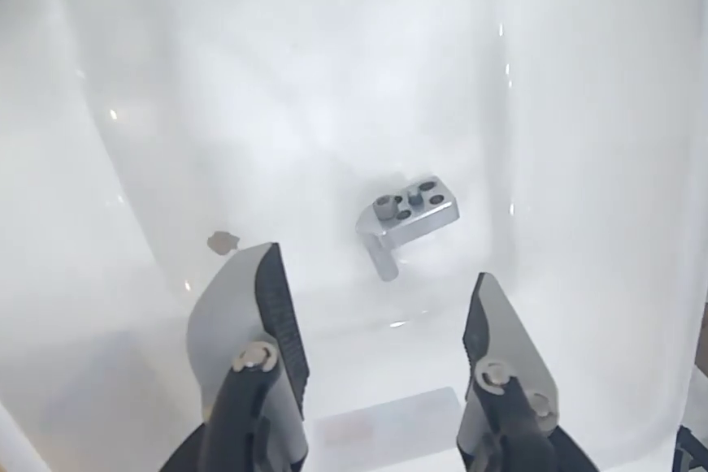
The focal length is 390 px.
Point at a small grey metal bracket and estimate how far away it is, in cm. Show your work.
Location: (409, 220)
Edges: (369, 254), (442, 184)
Size in pixels = √((442 − 369)² + (254 − 184)²) = 101 px
Physical size ≈ 4.4 cm
Depth = focal length × physical size / size in pixels = 390 × 4.4 / 101 = 17.0 cm
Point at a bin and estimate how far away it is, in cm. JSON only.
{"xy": [86, 118], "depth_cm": 14.8}
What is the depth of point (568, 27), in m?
0.158
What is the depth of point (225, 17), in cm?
14.2
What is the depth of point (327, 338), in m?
0.203
